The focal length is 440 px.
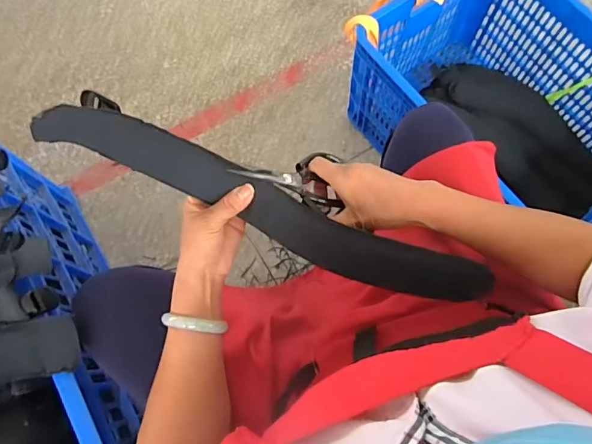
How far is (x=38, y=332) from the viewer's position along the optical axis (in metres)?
0.500

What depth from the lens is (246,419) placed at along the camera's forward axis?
49.2cm

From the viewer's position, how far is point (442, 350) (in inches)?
13.33

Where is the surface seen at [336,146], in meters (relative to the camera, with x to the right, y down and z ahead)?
(0.102, -0.190, 1.087)

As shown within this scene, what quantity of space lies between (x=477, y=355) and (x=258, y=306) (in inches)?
14.46

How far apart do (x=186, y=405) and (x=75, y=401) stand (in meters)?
0.208

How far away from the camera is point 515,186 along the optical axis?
0.999 m

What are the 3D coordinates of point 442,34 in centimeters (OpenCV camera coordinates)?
(37.1, -47.4, 107.9)

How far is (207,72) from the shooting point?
45.87 inches

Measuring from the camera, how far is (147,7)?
4.008ft

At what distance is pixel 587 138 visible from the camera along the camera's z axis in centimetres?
98.8

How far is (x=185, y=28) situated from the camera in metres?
1.203

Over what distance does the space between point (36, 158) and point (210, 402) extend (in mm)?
908

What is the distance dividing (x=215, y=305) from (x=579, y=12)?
2.901 feet

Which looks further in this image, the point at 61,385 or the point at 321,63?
the point at 321,63

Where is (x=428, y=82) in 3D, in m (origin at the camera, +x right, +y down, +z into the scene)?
(0.350, -0.368, 1.127)

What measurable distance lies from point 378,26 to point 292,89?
1.077ft

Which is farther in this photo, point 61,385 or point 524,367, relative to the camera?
point 61,385

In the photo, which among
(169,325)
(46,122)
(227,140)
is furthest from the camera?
(227,140)

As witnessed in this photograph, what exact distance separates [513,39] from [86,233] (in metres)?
1.099

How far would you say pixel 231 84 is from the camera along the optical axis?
1153mm

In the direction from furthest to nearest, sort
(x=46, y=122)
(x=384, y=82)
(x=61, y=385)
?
(x=384, y=82), (x=61, y=385), (x=46, y=122)

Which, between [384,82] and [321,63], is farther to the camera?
[321,63]
